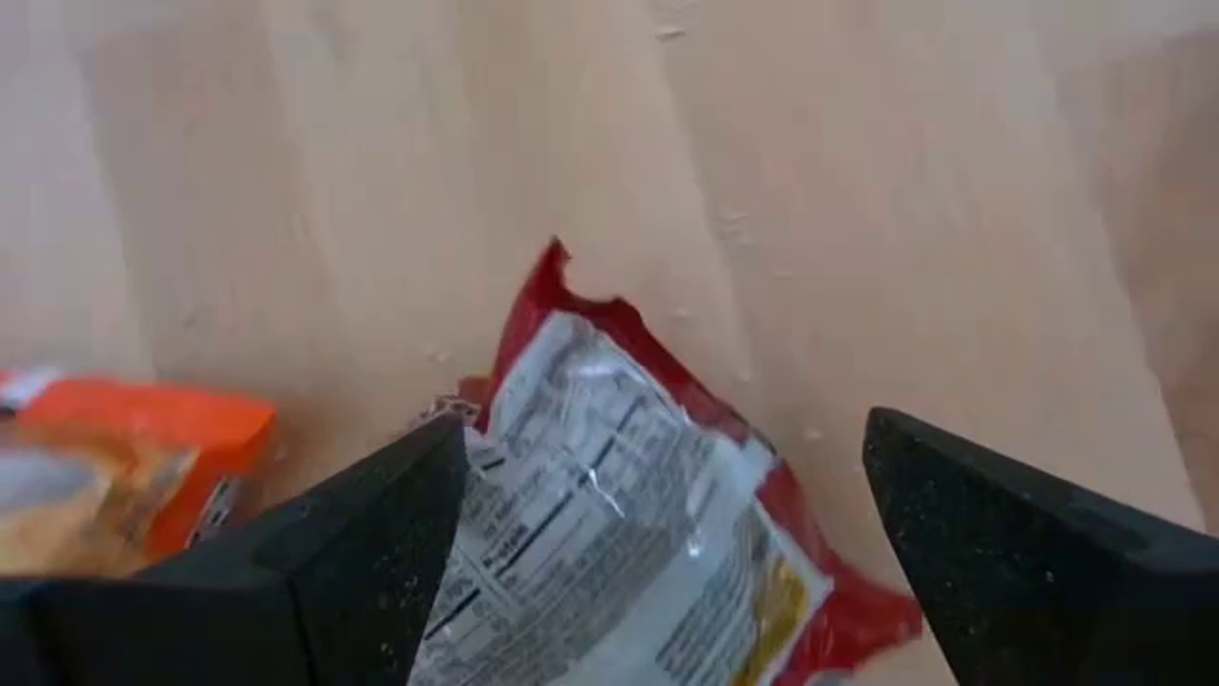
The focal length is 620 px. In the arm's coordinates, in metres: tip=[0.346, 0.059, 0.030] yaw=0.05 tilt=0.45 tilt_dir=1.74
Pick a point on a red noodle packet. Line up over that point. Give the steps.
Red noodle packet: at (619, 515)
Spot straight below the gripper: (669, 447)
Gap right in the image ≈ -0.009 m
Gap up in the image ≈ -0.012 m
Image right, in the arm's axes = (cos(yaw), sin(yaw)) = (cos(0.05), sin(0.05)) = (0.999, 0.050)
Image up, in the arm's axes = (-sin(yaw), cos(yaw)) = (-0.050, 0.999)
Move = gap right × image right + gap up × image up = -0.009 × (0.999, 0.050) + (-0.012) × (-0.050, 0.999) = (-0.008, -0.012) m
Goal = tip + move = (0.346, 0.059) + (-0.008, -0.012) = (0.338, 0.047) m
Length of the move = √((-0.008)² + (-0.012)²) = 0.014 m
Lined up already (within 0.02 m)? 0.014 < 0.02, so yes
